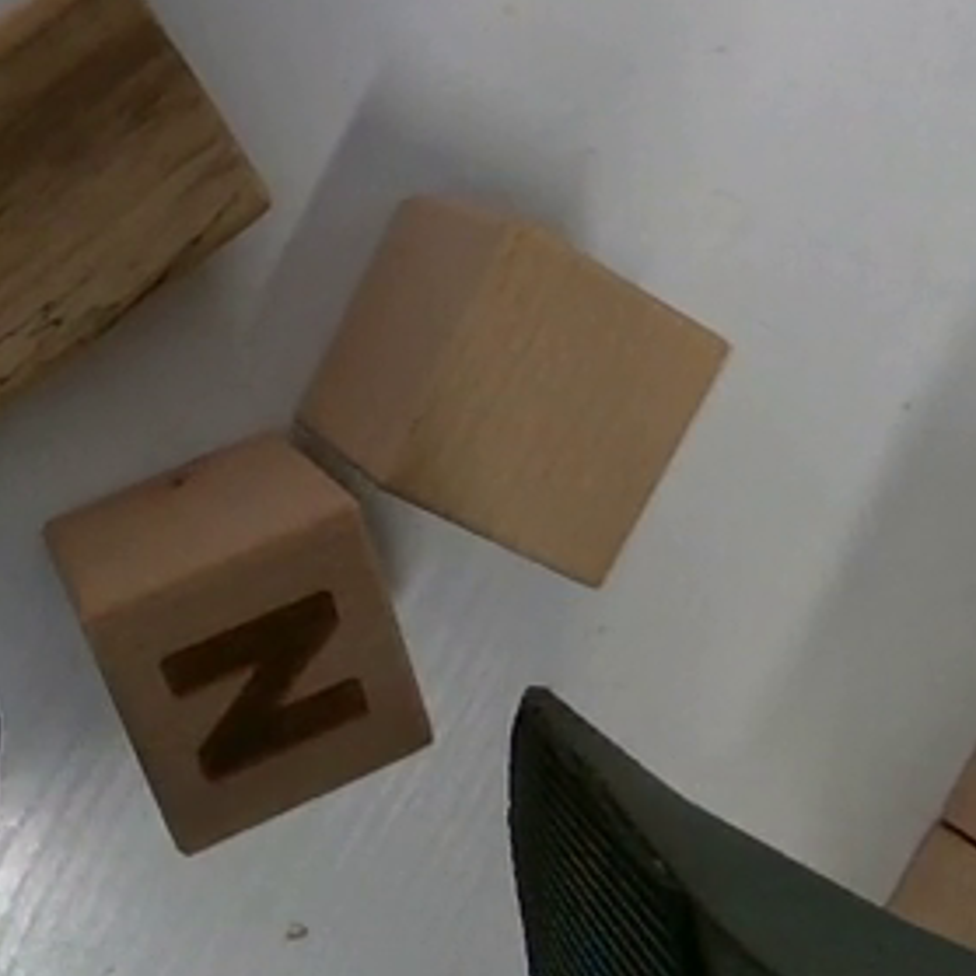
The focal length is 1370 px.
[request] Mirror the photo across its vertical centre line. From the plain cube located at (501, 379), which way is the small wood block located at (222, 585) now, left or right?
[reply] right
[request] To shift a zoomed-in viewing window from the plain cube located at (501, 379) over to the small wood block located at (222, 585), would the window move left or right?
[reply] left
